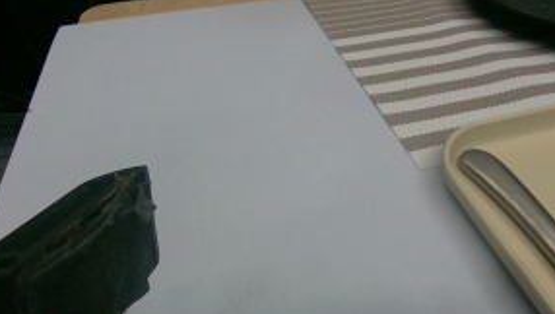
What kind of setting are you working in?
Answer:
It looks like a tabletop with a large white sheet, a striped mat and a tray on it.
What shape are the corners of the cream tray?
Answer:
Rounded
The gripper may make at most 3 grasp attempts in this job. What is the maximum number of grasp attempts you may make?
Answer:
3 attempts
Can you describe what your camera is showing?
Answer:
A dark gripper finger is over a plain white sheet, with a brown and white striped mat beyond it and a cream tray holding a metal handle at the right.
Which is nearest the camera out of the surface at [371, 173] and the spot at pixel [519, 208]?
Answer:
The spot at pixel [519, 208] is the nearer one.
